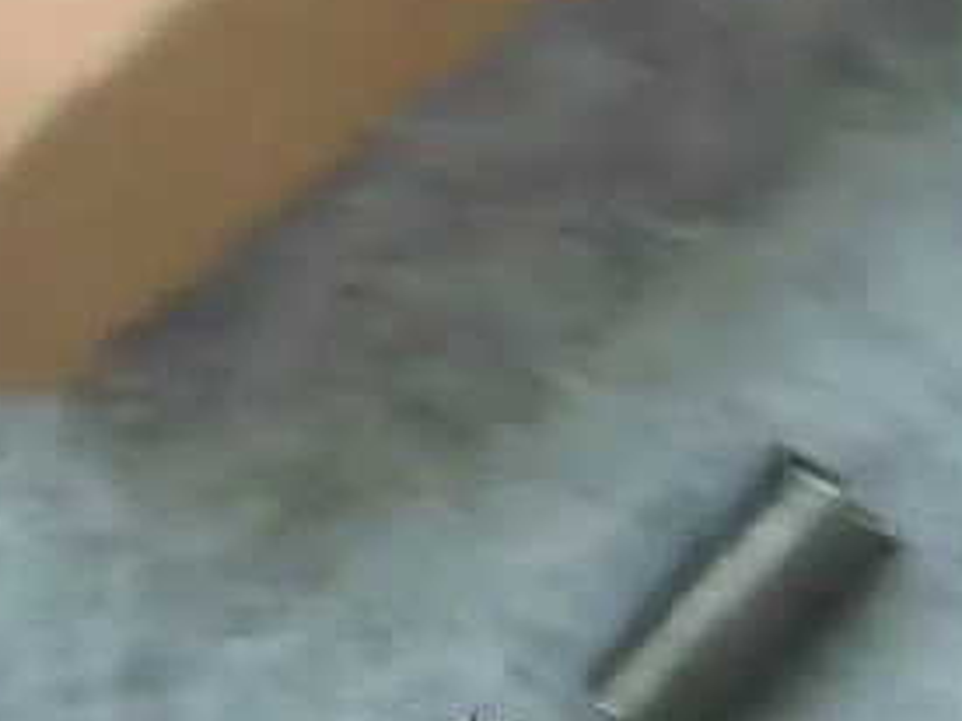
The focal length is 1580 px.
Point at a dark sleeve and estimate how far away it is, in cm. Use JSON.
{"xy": [743, 607], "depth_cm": 16.4}
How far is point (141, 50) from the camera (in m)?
0.127
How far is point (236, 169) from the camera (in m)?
0.163
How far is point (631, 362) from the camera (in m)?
0.179
